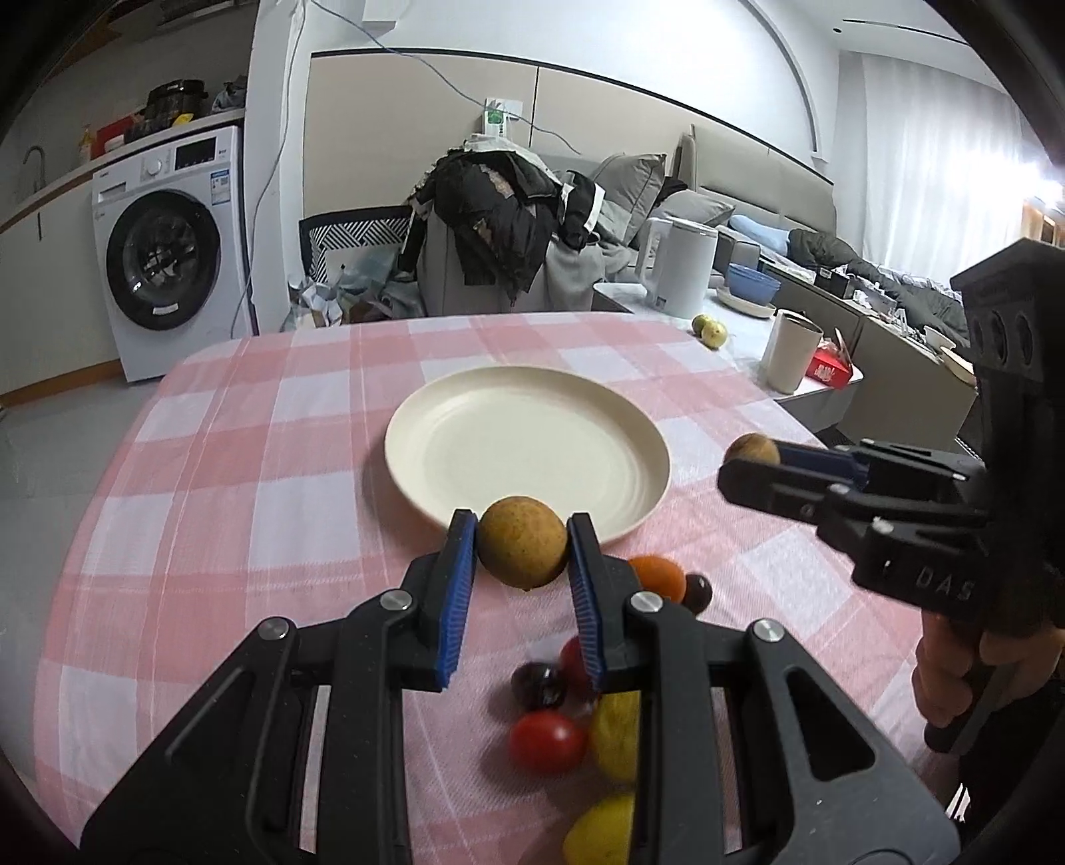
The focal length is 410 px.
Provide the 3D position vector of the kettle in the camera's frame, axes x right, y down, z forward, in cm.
(36.1, -31.2, 85.3)
